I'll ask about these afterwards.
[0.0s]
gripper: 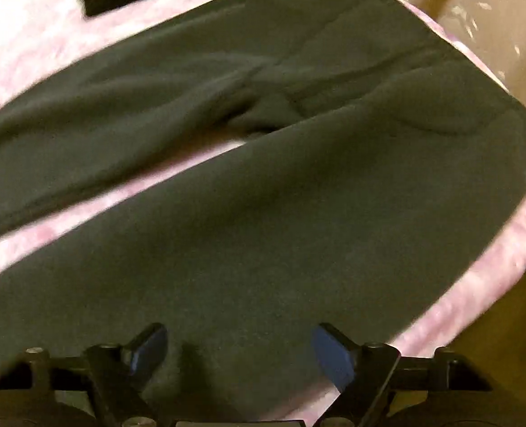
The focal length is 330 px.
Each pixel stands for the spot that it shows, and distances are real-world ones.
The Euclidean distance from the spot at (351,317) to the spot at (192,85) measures 0.22m.
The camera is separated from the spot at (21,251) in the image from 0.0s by 0.22m.
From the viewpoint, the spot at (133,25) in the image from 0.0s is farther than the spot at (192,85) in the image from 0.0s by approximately 0.07m.
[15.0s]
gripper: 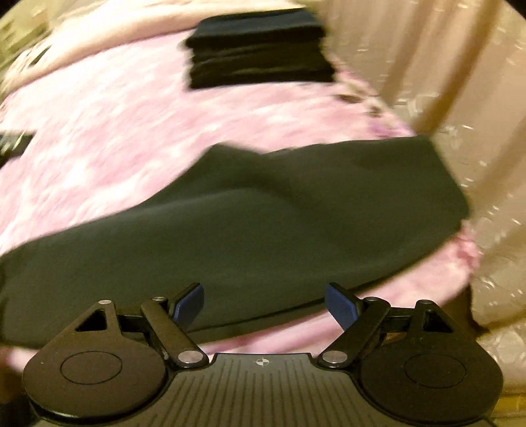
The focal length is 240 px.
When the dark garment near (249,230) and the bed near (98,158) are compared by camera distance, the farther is the bed.
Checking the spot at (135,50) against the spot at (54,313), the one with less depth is the spot at (54,313).
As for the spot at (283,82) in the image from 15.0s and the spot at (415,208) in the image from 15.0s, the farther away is the spot at (283,82) in the image from 15.0s.
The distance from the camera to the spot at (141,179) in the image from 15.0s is 0.36m.
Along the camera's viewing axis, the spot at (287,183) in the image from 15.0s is 0.31m out.
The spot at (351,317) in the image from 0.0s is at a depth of 0.18m.
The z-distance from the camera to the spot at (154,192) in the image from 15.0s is 0.34m.
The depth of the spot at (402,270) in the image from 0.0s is 0.21m.
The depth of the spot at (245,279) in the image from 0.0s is 0.20m.
